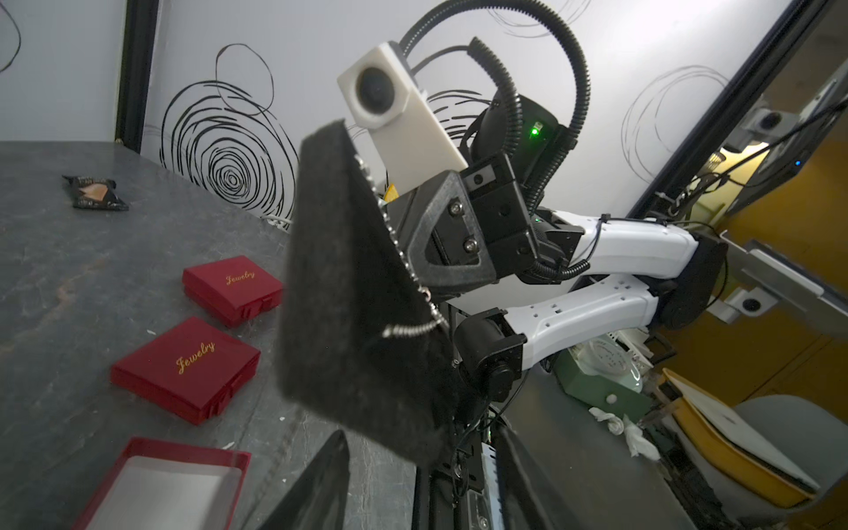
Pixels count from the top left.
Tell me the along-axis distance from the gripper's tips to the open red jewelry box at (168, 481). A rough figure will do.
7 cm
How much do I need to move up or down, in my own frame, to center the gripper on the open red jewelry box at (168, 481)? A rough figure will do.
15 cm down
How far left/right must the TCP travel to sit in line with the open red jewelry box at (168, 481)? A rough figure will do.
19 cm left
